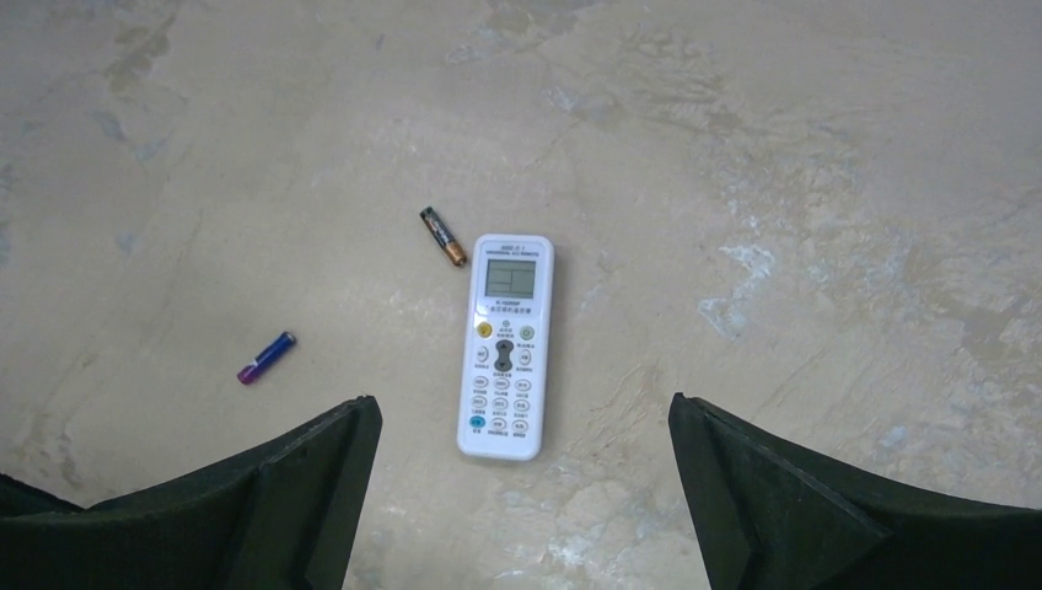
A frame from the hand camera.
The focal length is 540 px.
If the brown battery located at (450,246) were moved to the other side of the purple-blue battery located at (284,343), which way would it travel in the picture, left or right?
Answer:
left
In a mirror-image copy of this picture, where would the purple-blue battery located at (284,343) be relative to the brown battery located at (450,246): left or right?
Answer:
right
In a y-up frame laid over the photo, is the y component of the offset vector from the purple-blue battery located at (284,343) toward the brown battery located at (450,246) negative or positive?
Answer:
positive
